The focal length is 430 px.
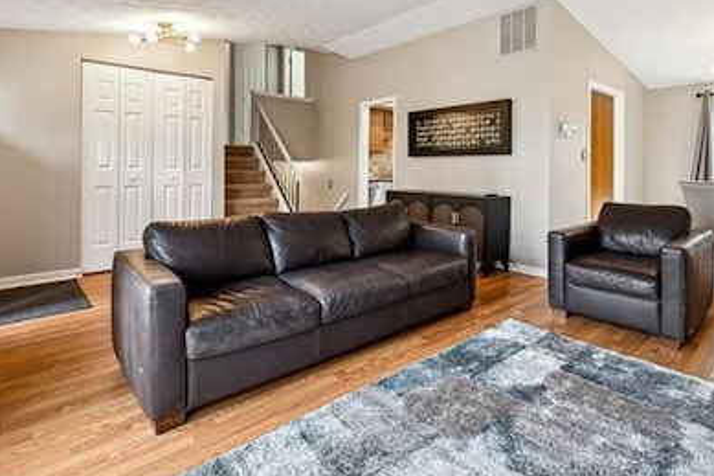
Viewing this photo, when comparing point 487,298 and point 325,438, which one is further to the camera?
point 487,298

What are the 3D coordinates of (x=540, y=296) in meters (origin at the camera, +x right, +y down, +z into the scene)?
(1.64, 0.50, 3.66)

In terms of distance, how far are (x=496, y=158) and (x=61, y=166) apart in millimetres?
4519

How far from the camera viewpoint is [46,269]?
507 centimetres

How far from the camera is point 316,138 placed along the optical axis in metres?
7.83

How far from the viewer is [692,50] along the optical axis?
14.3ft

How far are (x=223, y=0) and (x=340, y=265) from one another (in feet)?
8.51

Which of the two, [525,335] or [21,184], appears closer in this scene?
[525,335]

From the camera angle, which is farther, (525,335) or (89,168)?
(89,168)

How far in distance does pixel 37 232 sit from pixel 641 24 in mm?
6671

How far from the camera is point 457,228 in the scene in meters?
3.42

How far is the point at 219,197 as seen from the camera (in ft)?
19.1

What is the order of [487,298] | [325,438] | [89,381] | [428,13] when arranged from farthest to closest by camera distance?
[428,13], [487,298], [89,381], [325,438]

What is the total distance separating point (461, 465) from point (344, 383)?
0.87 m

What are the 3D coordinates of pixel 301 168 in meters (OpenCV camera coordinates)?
(-0.87, -1.30, 7.94)

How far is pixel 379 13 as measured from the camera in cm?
420

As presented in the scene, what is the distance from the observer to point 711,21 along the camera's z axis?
3.66 meters

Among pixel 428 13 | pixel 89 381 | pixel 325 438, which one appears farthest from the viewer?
pixel 428 13

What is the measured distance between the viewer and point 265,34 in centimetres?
491

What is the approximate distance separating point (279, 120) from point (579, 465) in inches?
288

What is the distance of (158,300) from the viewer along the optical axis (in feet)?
7.04

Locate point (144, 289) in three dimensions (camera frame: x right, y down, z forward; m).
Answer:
(-0.90, 0.20, 2.20)

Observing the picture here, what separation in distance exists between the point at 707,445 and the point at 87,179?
222 inches
